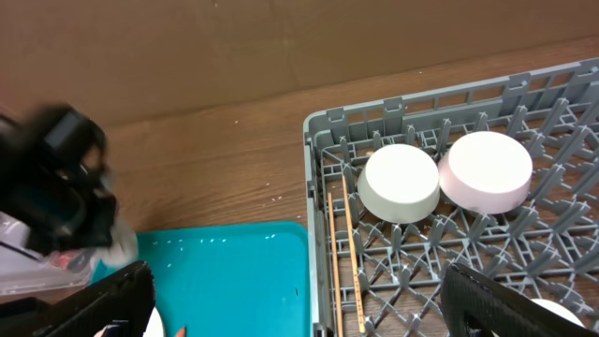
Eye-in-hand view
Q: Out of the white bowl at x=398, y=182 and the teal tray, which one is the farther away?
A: The teal tray.
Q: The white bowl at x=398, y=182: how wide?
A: Around 10.7 cm.
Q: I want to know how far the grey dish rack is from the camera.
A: Around 39.8 cm.
